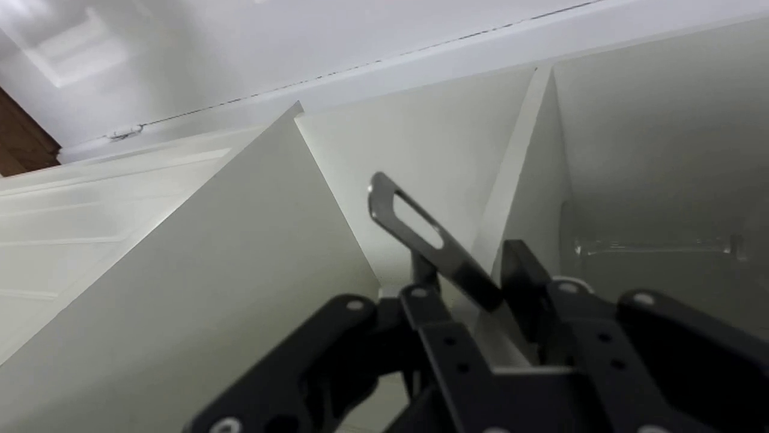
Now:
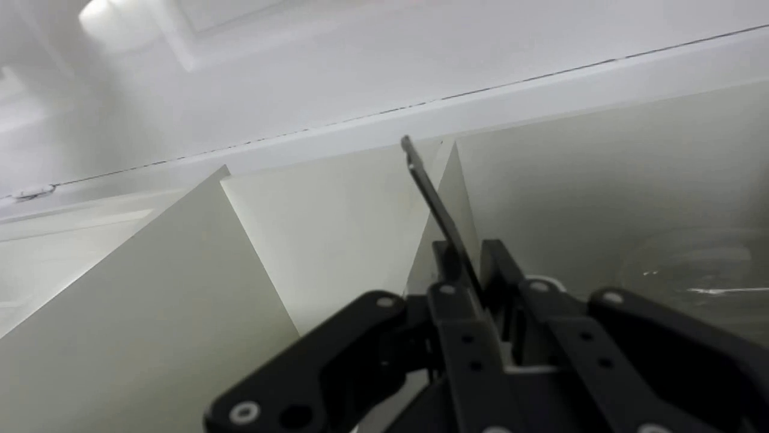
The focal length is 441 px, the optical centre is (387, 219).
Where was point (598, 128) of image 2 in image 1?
[740, 44]
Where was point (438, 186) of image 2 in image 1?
[535, 120]
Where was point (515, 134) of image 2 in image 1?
[628, 55]
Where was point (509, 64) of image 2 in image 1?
out of view
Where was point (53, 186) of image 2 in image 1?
[140, 126]
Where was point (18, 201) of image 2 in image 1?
[112, 140]
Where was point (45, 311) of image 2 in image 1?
[141, 248]
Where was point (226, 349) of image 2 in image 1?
[306, 286]
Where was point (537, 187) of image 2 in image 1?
[650, 119]
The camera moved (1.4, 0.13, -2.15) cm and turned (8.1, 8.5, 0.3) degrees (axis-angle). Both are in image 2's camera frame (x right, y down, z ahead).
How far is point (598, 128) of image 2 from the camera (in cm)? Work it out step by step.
Same point in image 1: (740, 44)
Lens distortion: small
With the camera's turn undone = (740, 44) rotated by (-8.1, -8.5, -0.3) degrees = (631, 124)
Shift in x = 631 - 598 = 33 px
Pixels from centre = 631 - 387 = 244 px
Depth = (focal length * move right - pixels from centre * move ahead) / shift = (441 * 1.4 - 244 * (-2.15)) / 33 = (617.4 - (-524.6)) / 33 = 1142 / 33 = 34.6 cm
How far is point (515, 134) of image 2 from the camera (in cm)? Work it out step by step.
Same point in image 1: (628, 55)
Lens distortion: small
With the camera's turn undone = (628, 55) rotated by (-8.1, -8.5, -0.3) degrees = (541, 130)
Shift in x = 541 - 515 = 26 px
Pixels from centre = 541 - 387 = 154 px
Depth = (focal length * move right - pixels from centre * move ahead) / shift = (441 * 1.4 - 154 * (-2.15)) / 26 = (617.4 - (-331.1)) / 26 = 948.5 / 26 = 36.5 cm
